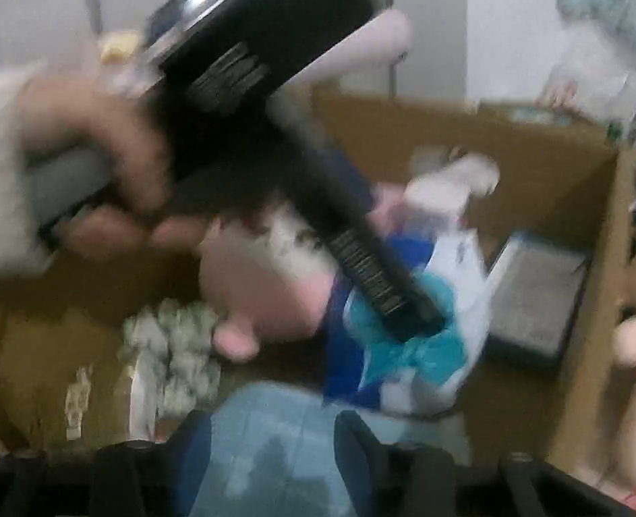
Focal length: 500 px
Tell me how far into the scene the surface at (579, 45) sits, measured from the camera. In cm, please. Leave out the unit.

143.3

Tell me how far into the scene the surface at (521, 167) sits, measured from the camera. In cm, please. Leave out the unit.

37.7

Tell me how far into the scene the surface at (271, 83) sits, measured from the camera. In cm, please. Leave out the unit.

17.0

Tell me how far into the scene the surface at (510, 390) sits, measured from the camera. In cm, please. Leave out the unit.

28.8

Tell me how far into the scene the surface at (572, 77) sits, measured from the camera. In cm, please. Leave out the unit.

137.8

